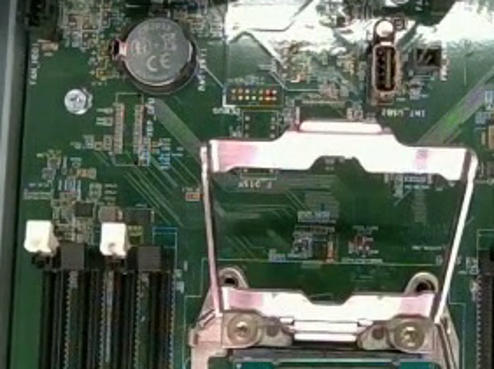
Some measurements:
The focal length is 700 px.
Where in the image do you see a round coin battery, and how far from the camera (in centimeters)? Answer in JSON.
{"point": [158, 56], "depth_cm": 20.0}
